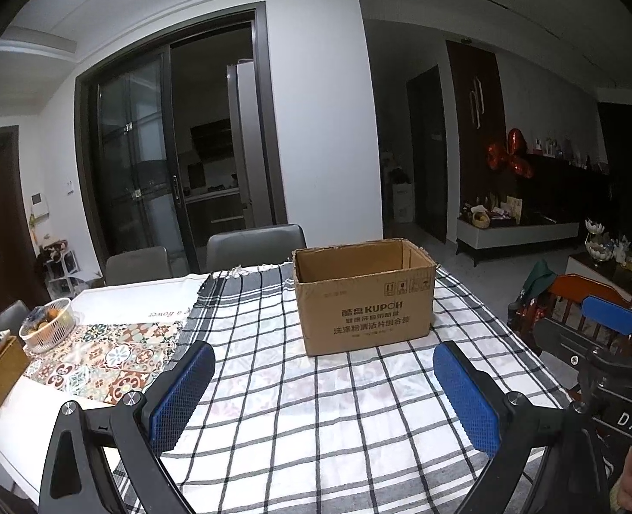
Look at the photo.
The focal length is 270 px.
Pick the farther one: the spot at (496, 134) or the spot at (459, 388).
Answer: Farther: the spot at (496, 134)
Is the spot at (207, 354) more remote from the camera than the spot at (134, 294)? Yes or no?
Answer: no
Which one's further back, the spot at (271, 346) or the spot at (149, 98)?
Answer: The spot at (149, 98).
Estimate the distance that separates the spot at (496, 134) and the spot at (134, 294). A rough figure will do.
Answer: That's roughly 319 cm.
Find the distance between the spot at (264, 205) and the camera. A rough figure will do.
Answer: Approximately 169 cm.
